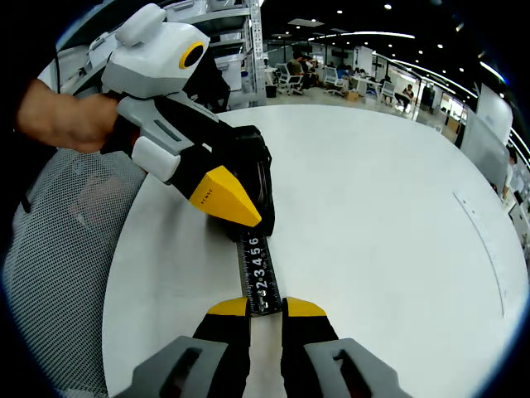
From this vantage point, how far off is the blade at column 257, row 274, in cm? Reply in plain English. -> The estimated depth of the blade at column 257, row 274 from the camera is 12.1 cm.
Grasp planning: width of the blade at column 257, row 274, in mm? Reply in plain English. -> The width of the blade at column 257, row 274 is 24 mm.
